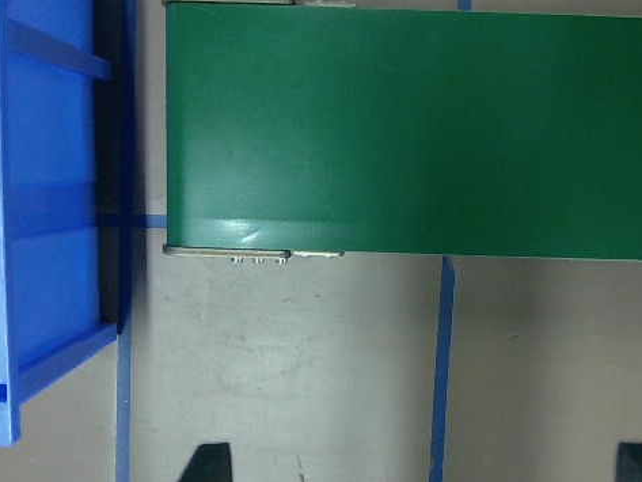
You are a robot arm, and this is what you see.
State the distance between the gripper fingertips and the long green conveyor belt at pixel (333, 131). 26.4 cm
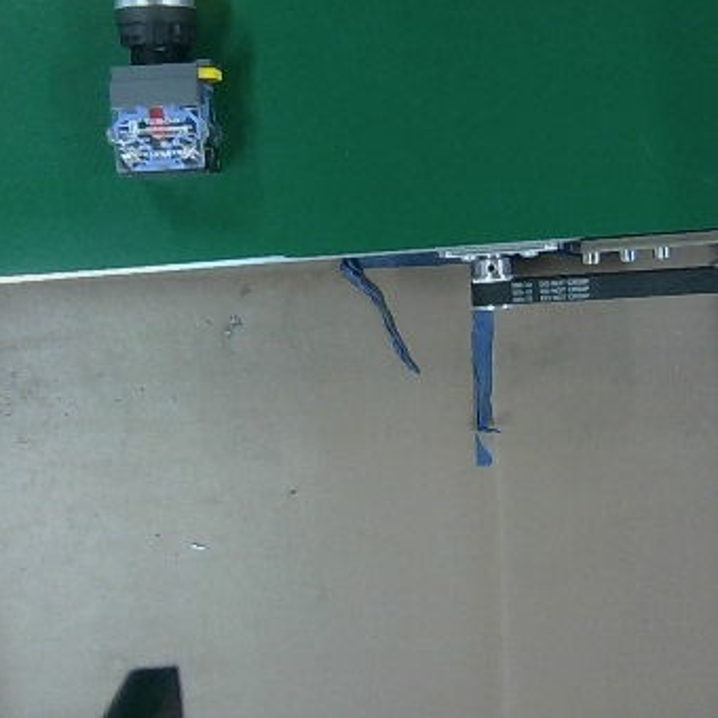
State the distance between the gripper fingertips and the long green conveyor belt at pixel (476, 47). 27.9 cm
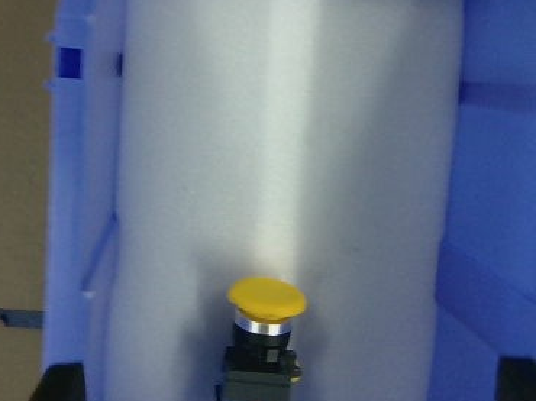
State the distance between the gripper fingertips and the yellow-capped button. 16.7 cm
